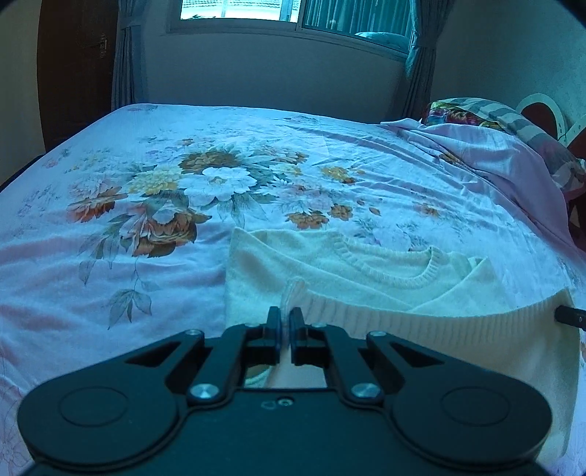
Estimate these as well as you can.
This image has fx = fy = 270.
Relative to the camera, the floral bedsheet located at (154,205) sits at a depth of 14.6in.
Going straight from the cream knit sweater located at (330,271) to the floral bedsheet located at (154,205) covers 10.7in.
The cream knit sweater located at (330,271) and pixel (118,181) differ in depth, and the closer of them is the cream knit sweater located at (330,271).
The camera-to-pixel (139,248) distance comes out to 12.1in.
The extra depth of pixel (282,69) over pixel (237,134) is 29.5in.
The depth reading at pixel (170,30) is 47.5in.
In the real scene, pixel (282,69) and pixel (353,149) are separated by 45.0in, point to point.
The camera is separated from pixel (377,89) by 60.1in.
